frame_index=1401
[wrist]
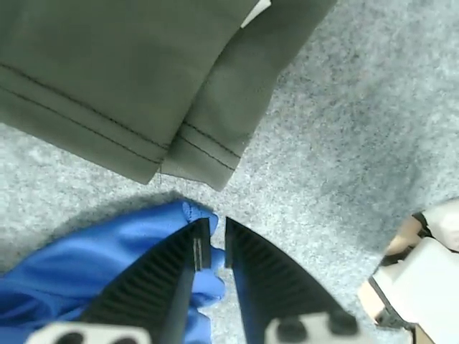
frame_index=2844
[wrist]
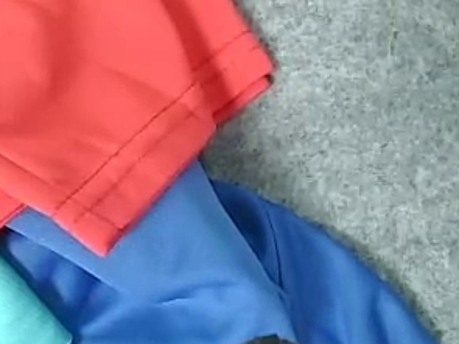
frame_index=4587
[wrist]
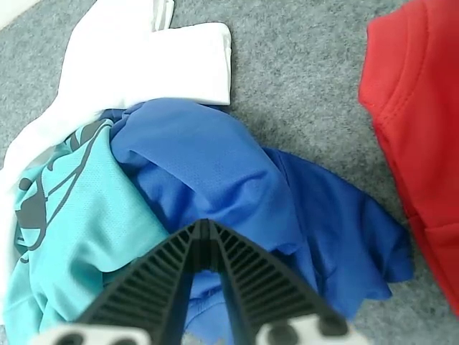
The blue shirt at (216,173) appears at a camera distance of 16.5 cm.
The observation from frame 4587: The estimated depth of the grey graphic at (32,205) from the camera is 22.5 cm.
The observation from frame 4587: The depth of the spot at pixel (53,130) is 25.0 cm.
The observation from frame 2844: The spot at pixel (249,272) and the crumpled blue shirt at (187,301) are 3.1 cm apart.
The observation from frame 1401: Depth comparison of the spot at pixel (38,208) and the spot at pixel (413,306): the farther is the spot at pixel (413,306).
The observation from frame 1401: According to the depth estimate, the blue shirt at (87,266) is 15.2 cm from the camera.
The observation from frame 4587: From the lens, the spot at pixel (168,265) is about 10.1 cm away.
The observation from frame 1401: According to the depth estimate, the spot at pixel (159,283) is 9.4 cm from the camera.
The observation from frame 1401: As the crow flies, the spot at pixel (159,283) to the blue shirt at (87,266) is 7.5 cm.
